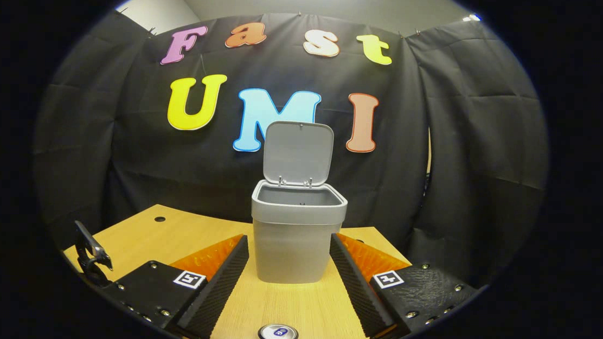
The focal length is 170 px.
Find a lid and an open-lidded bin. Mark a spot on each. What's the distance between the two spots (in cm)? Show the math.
Lid: pixel (299, 142), depth: about 46.6 cm
Open-lidded bin: pixel (294, 231), depth: about 31.0 cm
Gap across the image: about 21.5 cm
Depth gap = 46.6 - 31.0 = 15.6 cm
Distance = sqrt(gap across the image^2 + depth gap^2) = sqrt(21.5^2 + 15.6^2) = 26.6 cm
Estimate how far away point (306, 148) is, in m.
0.47
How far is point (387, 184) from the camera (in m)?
0.74
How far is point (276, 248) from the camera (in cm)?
32.1
